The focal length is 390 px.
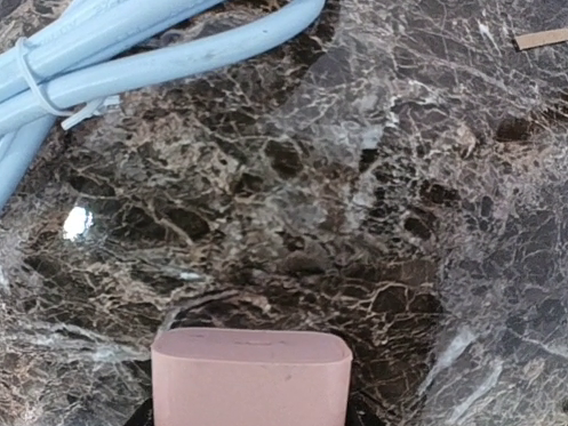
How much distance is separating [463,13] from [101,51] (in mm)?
107

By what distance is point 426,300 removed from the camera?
99mm

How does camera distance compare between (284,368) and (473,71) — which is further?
(473,71)

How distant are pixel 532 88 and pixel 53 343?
16.6cm

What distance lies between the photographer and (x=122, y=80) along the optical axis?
0.073 metres

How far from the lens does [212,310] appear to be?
0.317 feet

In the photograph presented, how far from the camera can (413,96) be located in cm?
10.3

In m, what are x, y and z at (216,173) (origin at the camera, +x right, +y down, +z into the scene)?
(-0.017, -0.010, 0.099)

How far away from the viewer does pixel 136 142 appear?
0.324 ft

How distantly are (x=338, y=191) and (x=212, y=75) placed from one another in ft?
0.151

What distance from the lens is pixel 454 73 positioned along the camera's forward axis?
0.104 m

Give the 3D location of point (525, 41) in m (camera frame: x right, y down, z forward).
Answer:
(0.081, -0.057, 0.106)

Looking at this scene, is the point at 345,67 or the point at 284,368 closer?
the point at 284,368

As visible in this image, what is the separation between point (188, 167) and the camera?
0.325 ft

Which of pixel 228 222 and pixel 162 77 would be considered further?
pixel 228 222

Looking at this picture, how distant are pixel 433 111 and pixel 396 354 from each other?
67 millimetres

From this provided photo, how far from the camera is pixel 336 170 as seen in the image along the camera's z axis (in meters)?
0.101

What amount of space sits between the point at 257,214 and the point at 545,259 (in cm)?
8.8

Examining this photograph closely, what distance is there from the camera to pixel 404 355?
98mm

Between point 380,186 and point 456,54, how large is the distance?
5.0cm

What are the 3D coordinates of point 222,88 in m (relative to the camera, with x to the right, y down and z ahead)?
(-0.016, -0.034, 0.101)
